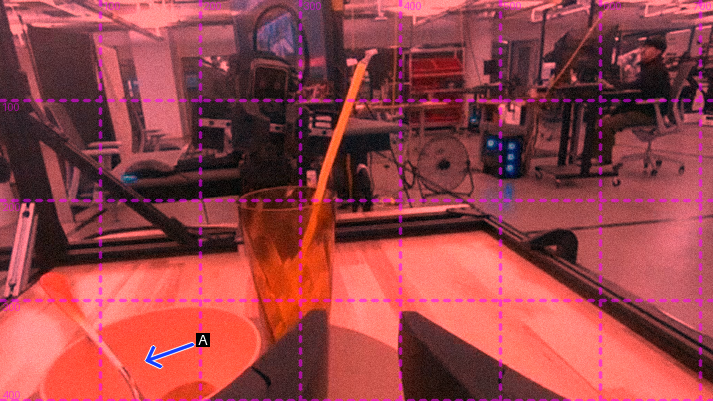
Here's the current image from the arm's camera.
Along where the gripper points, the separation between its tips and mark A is 9 inches.
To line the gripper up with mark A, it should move 6 inches left and 6 inches down.
